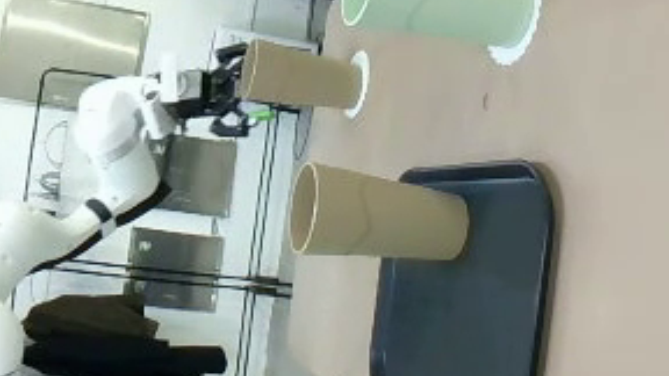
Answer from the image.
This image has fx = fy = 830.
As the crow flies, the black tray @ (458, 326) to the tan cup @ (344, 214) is 15.9 centimetres.
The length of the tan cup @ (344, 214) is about 16.8 centimetres.
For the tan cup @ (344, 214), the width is 7.1 centimetres.
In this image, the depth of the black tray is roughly 78.9 centimetres.
